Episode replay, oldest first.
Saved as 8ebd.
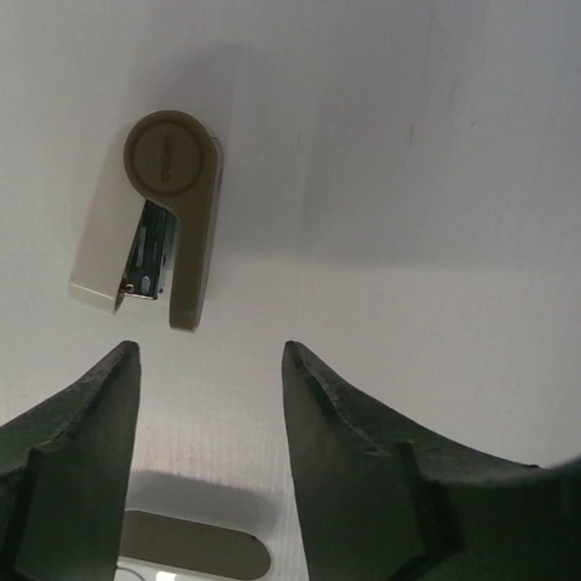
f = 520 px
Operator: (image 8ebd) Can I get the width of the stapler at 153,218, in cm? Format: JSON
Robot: {"result_cm": 3.6}
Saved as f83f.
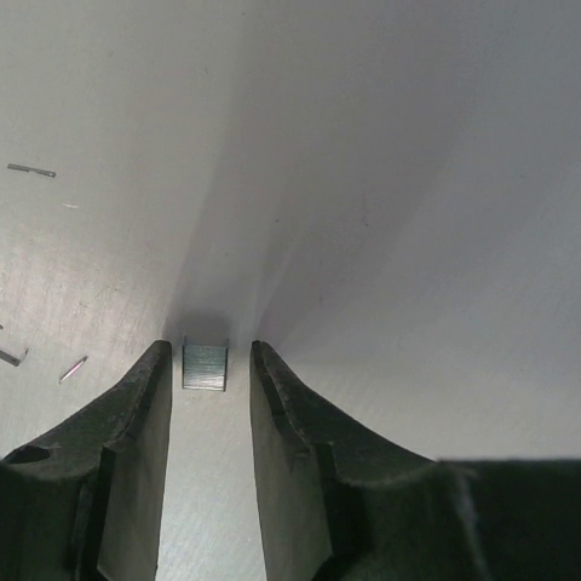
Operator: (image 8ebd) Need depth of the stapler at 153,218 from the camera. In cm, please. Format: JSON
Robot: {"result_cm": 15.4}
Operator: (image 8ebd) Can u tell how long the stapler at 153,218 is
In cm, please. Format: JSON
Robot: {"result_cm": 5.6}
